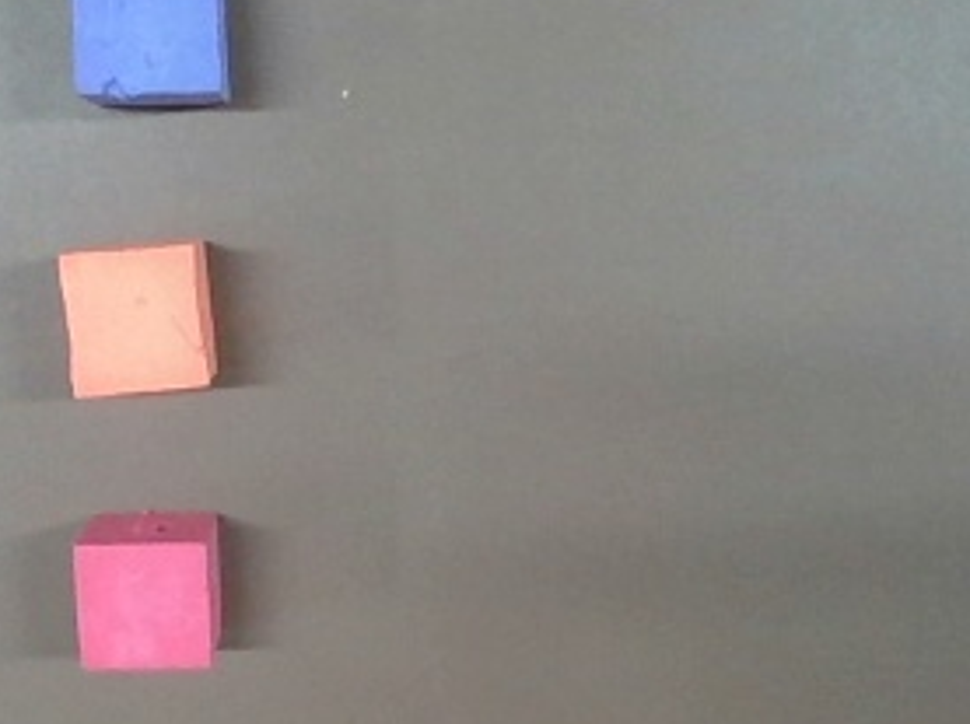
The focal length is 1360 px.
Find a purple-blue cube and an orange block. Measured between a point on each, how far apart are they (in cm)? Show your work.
Purple-blue cube: at (152, 29), depth: about 56.3 cm
Orange block: at (134, 320), depth: about 58.2 cm
Offset in the image plane: about 11.9 cm
Depth offset = 58.2 - 56.3 = 1.9 cm
Total distance = sqrt(offset in the image plane^2 + depth offset^2) = sqrt(11.9^2 + 1.9^2) = 12.1 cm
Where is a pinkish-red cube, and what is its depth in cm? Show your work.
Position in the image: (145, 596)
Edges: (75, 591), (222, 591)
Apparent size = 222 - 75 = 147 px
True size: about 6.6 cm
Distance = focal length * true size / apparent size = 1360 * 6.6 / 147 = 61.1 cm
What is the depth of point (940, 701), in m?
0.680
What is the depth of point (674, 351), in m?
0.646
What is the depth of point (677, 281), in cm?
64.0
